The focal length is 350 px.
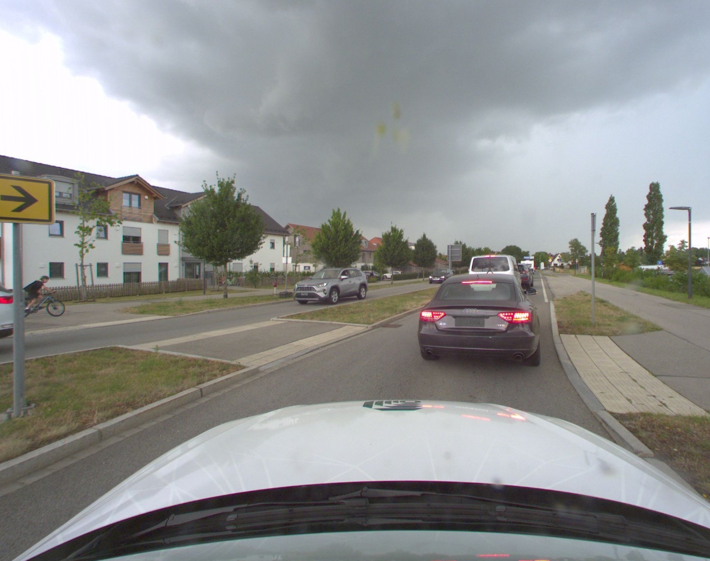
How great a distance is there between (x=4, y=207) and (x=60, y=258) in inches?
1121

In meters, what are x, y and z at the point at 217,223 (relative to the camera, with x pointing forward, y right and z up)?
(19.70, -7.31, 3.05)

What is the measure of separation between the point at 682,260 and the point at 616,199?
45.0 meters

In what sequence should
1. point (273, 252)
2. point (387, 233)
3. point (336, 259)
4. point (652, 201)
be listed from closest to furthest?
point (336, 259) → point (387, 233) → point (273, 252) → point (652, 201)

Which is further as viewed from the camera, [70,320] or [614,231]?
[614,231]

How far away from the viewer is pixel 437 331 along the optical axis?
5066 millimetres

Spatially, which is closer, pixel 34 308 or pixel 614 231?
pixel 34 308

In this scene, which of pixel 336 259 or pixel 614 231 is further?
pixel 614 231

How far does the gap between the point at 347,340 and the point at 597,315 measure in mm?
6899

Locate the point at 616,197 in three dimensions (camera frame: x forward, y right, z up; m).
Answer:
(64.13, 51.33, 16.08)

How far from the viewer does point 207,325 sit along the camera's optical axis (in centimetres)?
1083

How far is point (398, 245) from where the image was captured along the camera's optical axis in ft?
135

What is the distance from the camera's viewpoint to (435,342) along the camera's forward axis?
16.5 feet

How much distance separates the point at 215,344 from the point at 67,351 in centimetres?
283

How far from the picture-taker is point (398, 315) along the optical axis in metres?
10.9

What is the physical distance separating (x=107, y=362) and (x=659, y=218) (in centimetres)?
8149

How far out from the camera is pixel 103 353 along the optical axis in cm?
691

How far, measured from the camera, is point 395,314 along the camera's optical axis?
10.9m

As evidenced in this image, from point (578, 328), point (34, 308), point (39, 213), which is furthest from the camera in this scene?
point (34, 308)

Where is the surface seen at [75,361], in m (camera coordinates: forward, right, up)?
(6.31, -4.55, -1.30)

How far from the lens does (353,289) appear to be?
17250mm

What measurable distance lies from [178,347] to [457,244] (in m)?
70.0

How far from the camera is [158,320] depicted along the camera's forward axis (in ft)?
40.5
